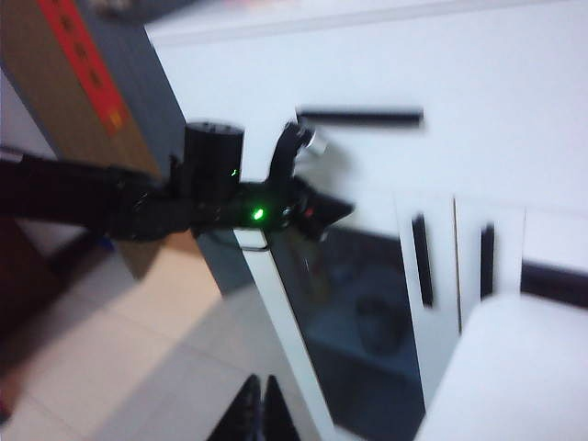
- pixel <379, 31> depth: 0.39 metres
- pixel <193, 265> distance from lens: 2.02 metres
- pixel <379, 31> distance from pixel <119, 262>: 2.09 metres
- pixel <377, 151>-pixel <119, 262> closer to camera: Pixel <377, 151>
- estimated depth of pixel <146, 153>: 2.00 metres
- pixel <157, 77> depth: 1.18 metres
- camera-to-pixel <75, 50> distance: 1.66 metres
